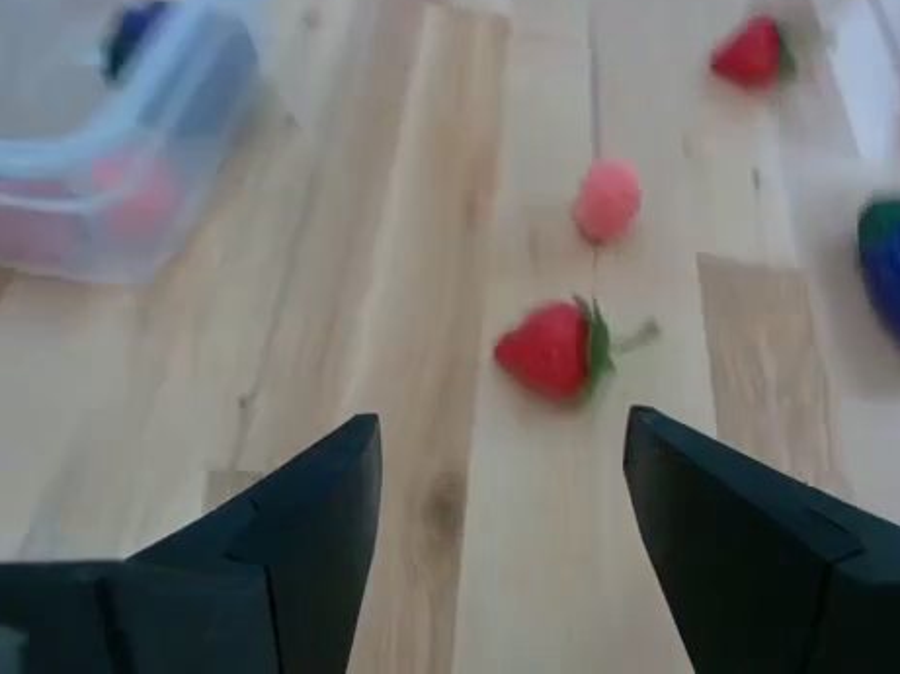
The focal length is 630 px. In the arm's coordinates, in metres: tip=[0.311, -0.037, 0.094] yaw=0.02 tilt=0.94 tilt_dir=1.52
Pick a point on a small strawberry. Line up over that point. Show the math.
Small strawberry: pixel (555, 352)
Going straight down, the gripper lands at: (441, 572)
Gap right in the image ≈ 0.035 m
Gap up in the image ≈ 0.064 m
Image right, in the arm's axes = (cos(yaw), sin(yaw)) = (cos(0.02), sin(0.02)) = (1.000, 0.020)
Image up, in the arm's axes = (-sin(yaw), cos(yaw)) = (-0.020, 1.000)
Move = gap right × image right + gap up × image up = 0.035 × (1.000, 0.020) + 0.064 × (-0.020, 1.000) = (0.034, 0.065) m
Goal = tip + move = (0.311, -0.037) + (0.034, 0.065) = (0.345, 0.028) m
Length of the move = √(0.034² + 0.065²) = 0.073 m
Lined up already (within 0.02 m)? 0.073 ≥ 0.02, so no
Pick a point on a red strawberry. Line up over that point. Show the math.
Red strawberry: pixel (754, 61)
Going straight down, the gripper lands at: (441, 572)
Gap right in the image ≈ 0.153 m
Gap up in the image ≈ 0.239 m
Image right, in the arm's axes = (cos(yaw), sin(yaw)) = (cos(0.02), sin(0.02)) = (1.000, 0.020)
Image up, in the arm's axes = (-sin(yaw), cos(yaw)) = (-0.020, 1.000)
Move = gap right × image right + gap up × image up = 0.153 × (1.000, 0.020) + 0.239 × (-0.020, 1.000) = (0.148, 0.242) m
Goal = tip + move = (0.311, -0.037) + (0.148, 0.242) = (0.459, 0.205) m
Length of the move = √(0.148² + 0.242²) = 0.284 m
Lined up already (within 0.02 m)? 0.284 ≥ 0.02, so no
